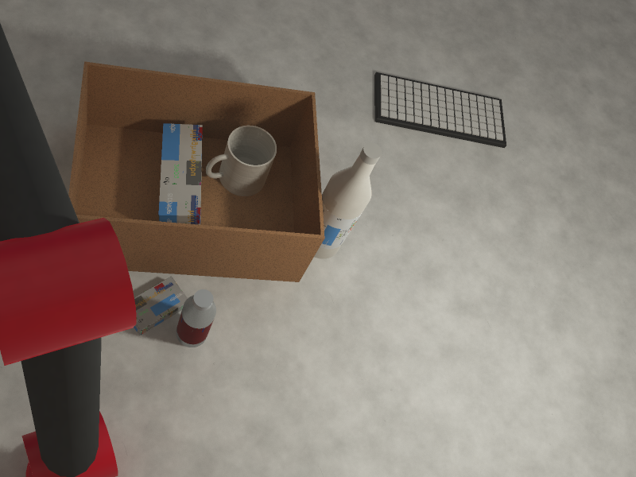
estimated depth of the box at (180, 174): 4.3 ft
d(the mug at (250, 152), the box at (180, 174)): 0.6 ft
camera depth of point (87, 152): 4.5 ft
the bottle at (195, 319) z-depth: 3.8 ft
deeper of point (338, 81) and point (499, 435): point (338, 81)
further back: the mug at (250, 152) or point (529, 43): point (529, 43)
camera depth of point (74, 232): 1.9 ft
